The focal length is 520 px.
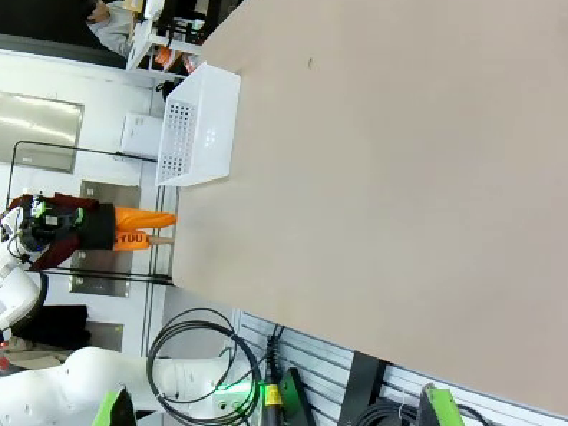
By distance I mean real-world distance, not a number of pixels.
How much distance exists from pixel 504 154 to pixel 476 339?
0.482 ft

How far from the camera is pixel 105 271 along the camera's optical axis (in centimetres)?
422.2

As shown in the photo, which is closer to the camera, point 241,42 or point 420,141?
point 420,141

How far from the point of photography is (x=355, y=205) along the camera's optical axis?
56.0cm

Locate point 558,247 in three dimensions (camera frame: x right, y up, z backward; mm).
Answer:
(191, -22, -328)

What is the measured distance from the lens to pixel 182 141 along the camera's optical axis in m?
1.153

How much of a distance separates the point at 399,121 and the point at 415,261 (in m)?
0.146

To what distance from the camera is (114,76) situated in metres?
4.310

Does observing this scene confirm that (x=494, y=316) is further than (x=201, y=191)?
No

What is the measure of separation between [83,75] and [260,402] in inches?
156.62

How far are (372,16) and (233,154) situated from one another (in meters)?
0.417

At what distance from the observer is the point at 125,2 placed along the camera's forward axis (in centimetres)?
325.2

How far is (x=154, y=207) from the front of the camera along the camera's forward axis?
14.600 feet

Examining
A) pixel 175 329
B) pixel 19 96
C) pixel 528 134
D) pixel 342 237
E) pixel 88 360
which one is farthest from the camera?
pixel 19 96

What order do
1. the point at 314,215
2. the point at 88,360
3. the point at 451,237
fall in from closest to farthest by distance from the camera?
the point at 451,237 → the point at 314,215 → the point at 88,360

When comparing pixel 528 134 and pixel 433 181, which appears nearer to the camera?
pixel 528 134

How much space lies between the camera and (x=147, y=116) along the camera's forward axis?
4292 millimetres

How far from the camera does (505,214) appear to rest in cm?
37.6

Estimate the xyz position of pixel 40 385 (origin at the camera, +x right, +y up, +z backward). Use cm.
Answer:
(-43.5, -30.2, -82.2)

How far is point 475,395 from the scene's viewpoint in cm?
52.5

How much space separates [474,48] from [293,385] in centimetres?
65.5

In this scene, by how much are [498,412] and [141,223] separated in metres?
3.556

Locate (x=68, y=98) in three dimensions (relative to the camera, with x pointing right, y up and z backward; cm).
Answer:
(-183.2, 99.9, -411.2)
